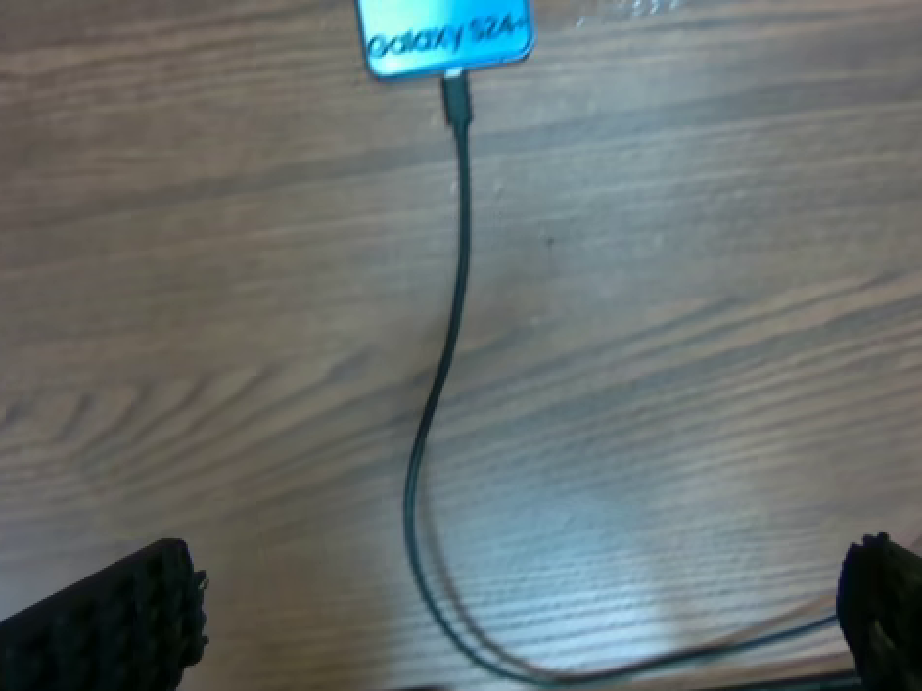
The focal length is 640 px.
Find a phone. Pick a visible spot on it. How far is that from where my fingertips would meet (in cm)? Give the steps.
Where the fingertips would meet: pixel (502, 578), depth ≈ 9.5 cm
Phone: pixel (431, 38), depth ≈ 27.7 cm
Forward = object depth − fingertip depth = 27.7 − 9.5 = 18.2 cm
Right of the fingertips ≈ -3.3 cm
Down from the fingertips ≈ -17.1 cm
Total distance = √(forward² + right² + down²) = √(18.2² + (-3.3)² + (-17.1)²) = 25.2 cm
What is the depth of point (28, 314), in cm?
30.9
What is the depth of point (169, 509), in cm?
32.4
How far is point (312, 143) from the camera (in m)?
0.293
